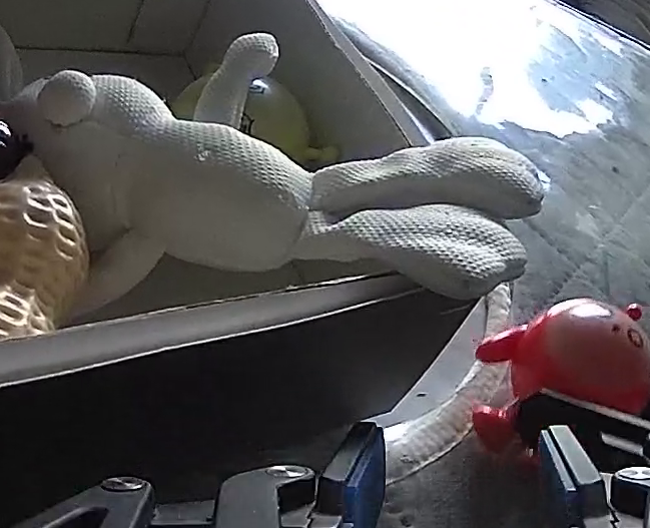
Seen from the camera, the surface at 581,483 lies at a depth of 4.3 in.
Of the surface at 580,150 and the surface at 46,67, the one farther from the camera is the surface at 580,150.
The surface at 121,326 sits 5.1 in from the camera.
The distance from the camera to the surface at 44,315 is 6.3 in.
